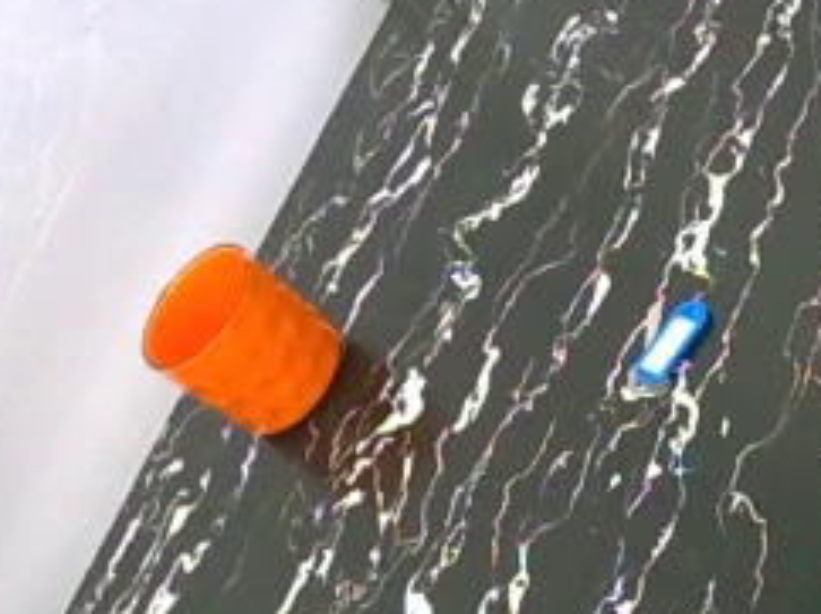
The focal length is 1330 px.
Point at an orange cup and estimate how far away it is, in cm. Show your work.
Location: (232, 330)
Opposite edges: (166, 288), (324, 393)
Span in the image = sqrt((324 - 166)^2 + (393 - 288)^2) = 190 px
Physical span ≈ 11.4 cm
Depth = focal length * physical span / span in the image = 1330 * 11.4 / 190 = 79.8 cm
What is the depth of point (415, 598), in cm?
66.5
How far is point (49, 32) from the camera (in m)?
0.878
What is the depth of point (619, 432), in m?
0.636
